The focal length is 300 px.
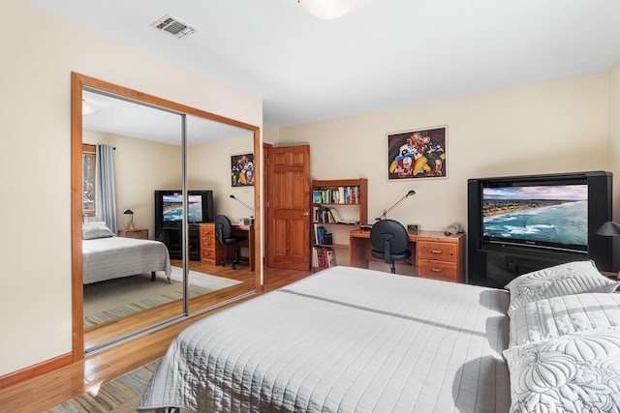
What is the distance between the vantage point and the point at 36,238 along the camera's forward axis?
6.41 feet

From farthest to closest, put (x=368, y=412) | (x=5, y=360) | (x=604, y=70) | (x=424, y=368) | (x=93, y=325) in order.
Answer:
(x=604, y=70) > (x=93, y=325) > (x=5, y=360) > (x=424, y=368) > (x=368, y=412)

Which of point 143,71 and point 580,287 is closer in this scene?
point 580,287

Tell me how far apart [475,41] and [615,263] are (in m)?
2.45

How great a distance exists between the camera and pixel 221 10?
205cm

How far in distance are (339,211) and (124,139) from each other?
3.03 meters

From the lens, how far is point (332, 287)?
1.95m

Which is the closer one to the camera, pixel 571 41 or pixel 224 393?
pixel 224 393

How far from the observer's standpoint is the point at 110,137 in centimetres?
244

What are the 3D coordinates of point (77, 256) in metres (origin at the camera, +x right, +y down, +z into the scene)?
(-1.68, 0.36, 2.14)

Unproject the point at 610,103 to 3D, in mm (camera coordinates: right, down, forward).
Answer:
(2965, -1012, 2916)

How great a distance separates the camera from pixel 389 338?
1.24m

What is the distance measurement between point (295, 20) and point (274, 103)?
1.88 m

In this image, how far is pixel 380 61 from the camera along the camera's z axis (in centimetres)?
279

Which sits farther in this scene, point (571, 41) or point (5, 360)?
point (571, 41)

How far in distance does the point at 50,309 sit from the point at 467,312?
263cm

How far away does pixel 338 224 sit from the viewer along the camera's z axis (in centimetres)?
449

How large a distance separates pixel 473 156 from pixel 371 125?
56.8 inches

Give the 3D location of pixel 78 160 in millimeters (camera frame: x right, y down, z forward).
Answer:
(-1676, -337, 2146)

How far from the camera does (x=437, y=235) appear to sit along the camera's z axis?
11.6 ft

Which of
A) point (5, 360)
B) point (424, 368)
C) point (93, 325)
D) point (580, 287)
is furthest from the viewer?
point (93, 325)

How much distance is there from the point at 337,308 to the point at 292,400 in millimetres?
691

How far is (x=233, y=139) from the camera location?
3.44 meters
